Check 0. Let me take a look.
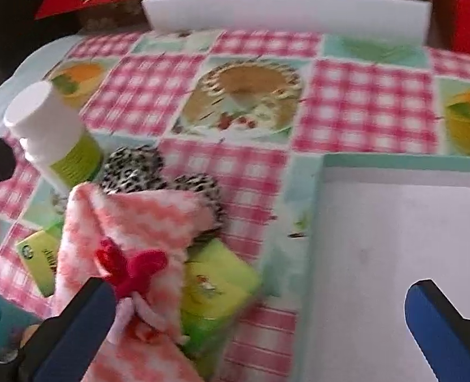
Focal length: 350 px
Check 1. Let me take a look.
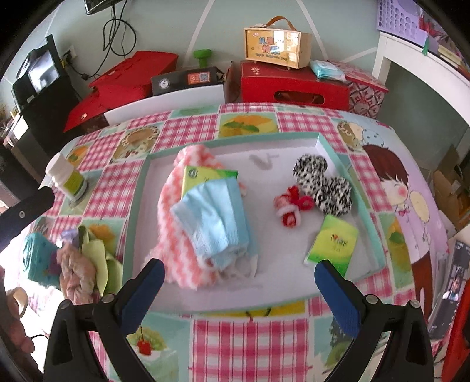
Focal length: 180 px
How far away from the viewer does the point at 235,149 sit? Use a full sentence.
The distance between the lens and the point at 235,149 is 0.279 m.
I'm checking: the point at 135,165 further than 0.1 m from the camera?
Yes.
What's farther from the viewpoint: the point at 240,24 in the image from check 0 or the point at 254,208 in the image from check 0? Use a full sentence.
Measured from the camera, the farther of the point at 240,24 in the image from check 0 and the point at 254,208 in the image from check 0 is the point at 240,24 in the image from check 0.
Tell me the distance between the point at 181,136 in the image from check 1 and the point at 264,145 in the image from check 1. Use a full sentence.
Measured in 3D, the distance from the point at 181,136 in the image from check 1 to the point at 264,145 in the image from check 1 is 0.166 m.
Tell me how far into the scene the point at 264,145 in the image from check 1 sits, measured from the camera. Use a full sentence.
The point at 264,145 in the image from check 1 lies at roughly 0.278 m from the camera.
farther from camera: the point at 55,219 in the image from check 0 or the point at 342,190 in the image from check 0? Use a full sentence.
Between the point at 55,219 in the image from check 0 and the point at 342,190 in the image from check 0, the one lying at greater depth is the point at 55,219 in the image from check 0.
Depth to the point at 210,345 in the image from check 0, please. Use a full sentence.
As far as I can tell, the point at 210,345 in the image from check 0 is 0.198 m from the camera.
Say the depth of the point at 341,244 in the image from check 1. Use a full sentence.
The point at 341,244 in the image from check 1 sits 0.170 m from the camera.
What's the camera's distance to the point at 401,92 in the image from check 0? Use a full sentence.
The z-distance from the camera to the point at 401,92 in the image from check 0 is 0.291 m.
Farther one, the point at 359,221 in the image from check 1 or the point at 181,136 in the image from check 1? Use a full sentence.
Looking at the point at 359,221 in the image from check 1 and the point at 181,136 in the image from check 1, the one further back is the point at 181,136 in the image from check 1.
